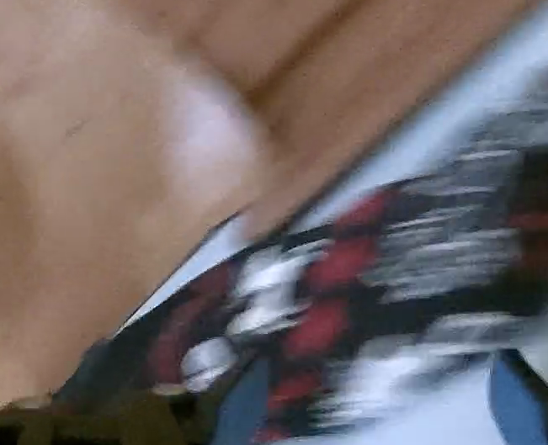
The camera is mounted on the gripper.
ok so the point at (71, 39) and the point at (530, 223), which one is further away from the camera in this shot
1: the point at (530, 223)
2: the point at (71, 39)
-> 2
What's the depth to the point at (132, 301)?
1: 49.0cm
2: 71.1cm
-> 1
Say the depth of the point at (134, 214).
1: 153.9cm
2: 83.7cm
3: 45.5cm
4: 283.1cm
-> 3
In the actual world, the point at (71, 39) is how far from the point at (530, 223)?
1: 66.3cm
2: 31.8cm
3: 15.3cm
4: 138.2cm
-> 2
